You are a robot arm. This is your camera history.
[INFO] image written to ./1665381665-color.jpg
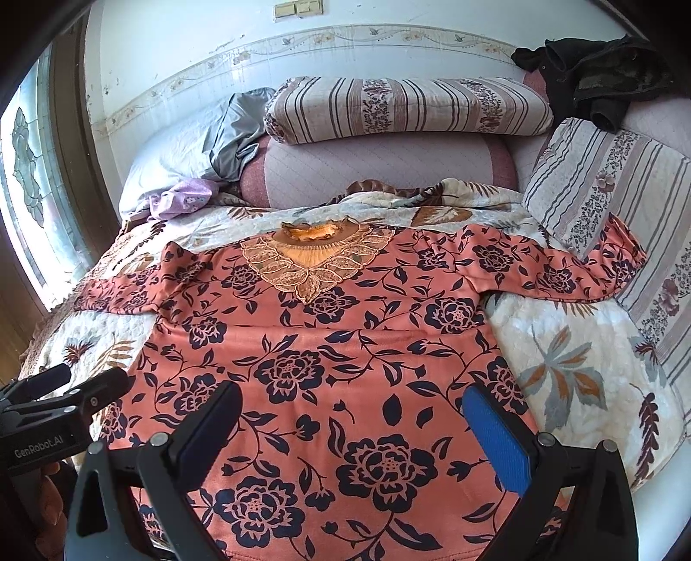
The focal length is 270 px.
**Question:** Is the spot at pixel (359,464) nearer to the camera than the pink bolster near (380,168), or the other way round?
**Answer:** The spot at pixel (359,464)

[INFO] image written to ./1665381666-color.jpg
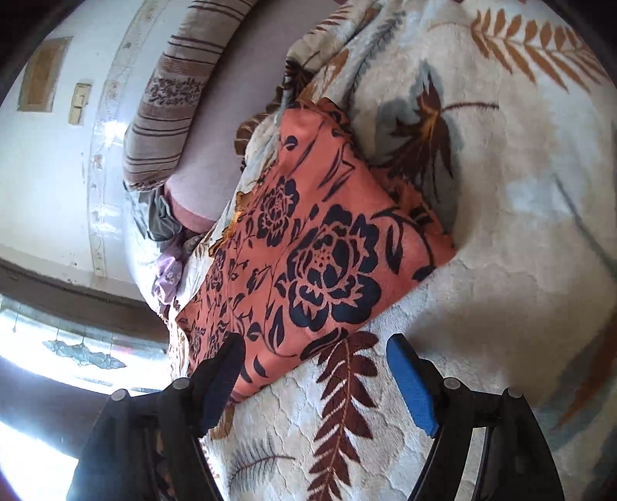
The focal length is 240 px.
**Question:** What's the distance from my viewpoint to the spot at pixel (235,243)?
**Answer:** 29.0 cm

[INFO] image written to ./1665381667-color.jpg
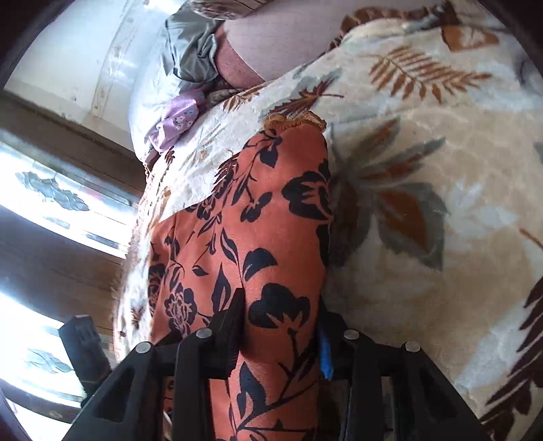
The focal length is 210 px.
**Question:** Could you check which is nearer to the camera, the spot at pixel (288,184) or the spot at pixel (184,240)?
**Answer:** The spot at pixel (288,184)

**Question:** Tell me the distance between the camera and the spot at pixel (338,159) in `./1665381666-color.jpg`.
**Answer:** 14.9 cm

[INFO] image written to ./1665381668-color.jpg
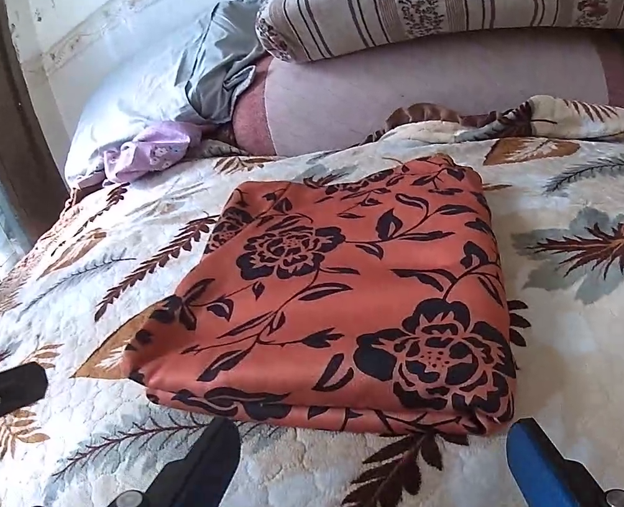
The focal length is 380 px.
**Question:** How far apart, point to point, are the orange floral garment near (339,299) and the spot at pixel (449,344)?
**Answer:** 7.5 cm

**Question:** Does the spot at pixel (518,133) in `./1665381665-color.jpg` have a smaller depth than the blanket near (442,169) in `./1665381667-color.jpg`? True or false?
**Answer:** False

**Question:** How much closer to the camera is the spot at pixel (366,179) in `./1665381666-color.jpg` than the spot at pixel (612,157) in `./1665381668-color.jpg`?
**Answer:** 27.2 cm

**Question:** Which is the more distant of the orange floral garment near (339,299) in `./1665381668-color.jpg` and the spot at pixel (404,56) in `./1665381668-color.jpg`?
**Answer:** The spot at pixel (404,56) in `./1665381668-color.jpg`

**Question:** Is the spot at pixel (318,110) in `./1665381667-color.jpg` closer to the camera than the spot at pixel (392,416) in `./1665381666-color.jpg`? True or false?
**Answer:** False

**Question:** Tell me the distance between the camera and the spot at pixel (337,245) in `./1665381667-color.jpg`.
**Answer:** 15.3 cm

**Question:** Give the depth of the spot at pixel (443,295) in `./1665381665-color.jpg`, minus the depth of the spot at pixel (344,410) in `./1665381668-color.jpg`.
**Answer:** 15.8 cm

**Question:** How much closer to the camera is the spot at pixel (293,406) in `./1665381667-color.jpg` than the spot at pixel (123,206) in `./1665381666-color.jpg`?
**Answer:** 61.8 cm

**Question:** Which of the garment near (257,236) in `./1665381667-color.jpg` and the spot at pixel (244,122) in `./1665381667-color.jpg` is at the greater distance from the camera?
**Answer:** The spot at pixel (244,122) in `./1665381667-color.jpg`

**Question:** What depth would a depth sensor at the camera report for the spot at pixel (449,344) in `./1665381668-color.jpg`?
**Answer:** 17.1 cm

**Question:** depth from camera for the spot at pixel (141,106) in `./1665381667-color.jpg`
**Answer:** 54.6 cm

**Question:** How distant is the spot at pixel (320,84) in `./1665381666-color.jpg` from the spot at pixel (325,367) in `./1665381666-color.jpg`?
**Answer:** 38.9 cm

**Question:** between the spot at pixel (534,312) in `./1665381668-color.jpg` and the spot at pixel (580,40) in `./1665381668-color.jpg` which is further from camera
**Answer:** The spot at pixel (580,40) in `./1665381668-color.jpg`

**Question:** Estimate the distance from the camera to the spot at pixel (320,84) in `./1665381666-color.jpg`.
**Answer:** 29.0 cm

